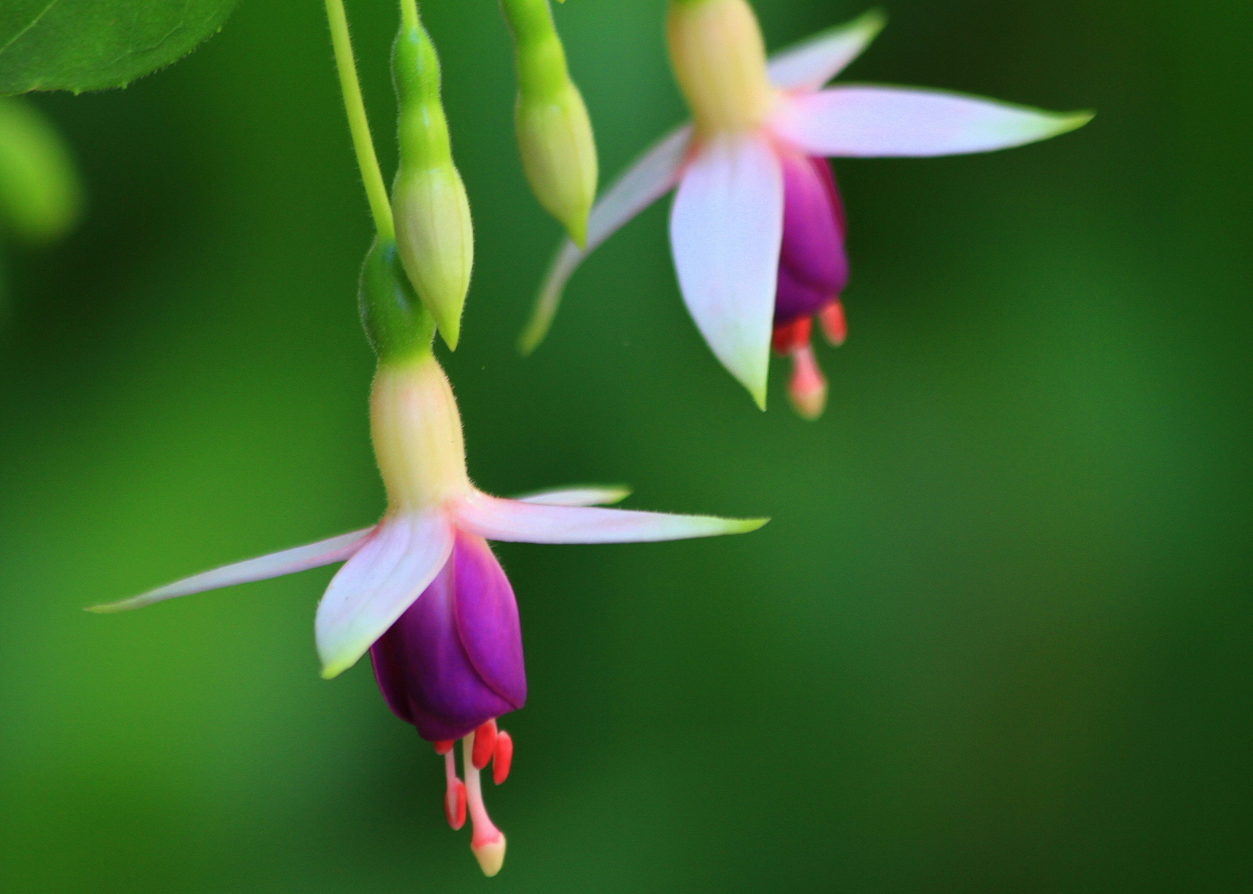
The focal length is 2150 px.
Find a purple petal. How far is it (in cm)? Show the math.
Location: (450, 644)
Endpoints: (427, 739), (485, 544)
Apparent span = sqrt((485 - 427)^2 + (739 - 544)^2) = 203 px
Real span ≈ 1.4 cm
Distance from the camera = focal length * real span / apparent span = 2150 * 1.4 / 203 = 14.8 cm
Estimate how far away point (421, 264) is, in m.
0.15
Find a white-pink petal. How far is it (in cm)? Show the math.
Location: (912, 122)
Endpoints: (772, 122), (1090, 119)
Apparent span = sqrt((1090 - 772)^2 + (122 - 119)^2) = 318 px
Real span ≈ 2.5 cm
Distance from the camera = focal length * real span / apparent span = 2150 * 2.5 / 318 = 16.9 cm
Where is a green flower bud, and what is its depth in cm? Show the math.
Location: (430, 187)
Endpoints: (410, 29), (450, 347)
Apparent span = sqrt((450 - 410)^2 + (347 - 29)^2) = 321 px
Real span ≈ 2.2 cm
Distance from the camera = focal length * real span / apparent span = 2150 * 2.2 / 321 = 14.7 cm
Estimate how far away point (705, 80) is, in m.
0.18
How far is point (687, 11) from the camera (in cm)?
18.4
